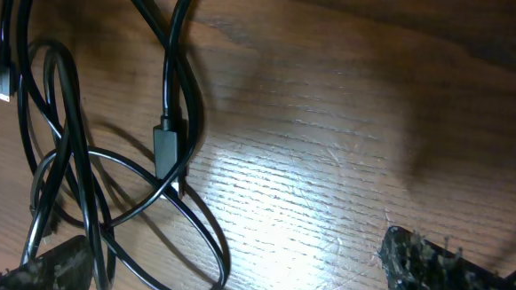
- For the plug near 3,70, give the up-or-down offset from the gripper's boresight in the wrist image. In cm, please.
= up by 5.0
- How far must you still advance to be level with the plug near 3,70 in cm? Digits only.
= 9.3
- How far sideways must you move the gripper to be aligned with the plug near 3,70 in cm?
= left by 12.7
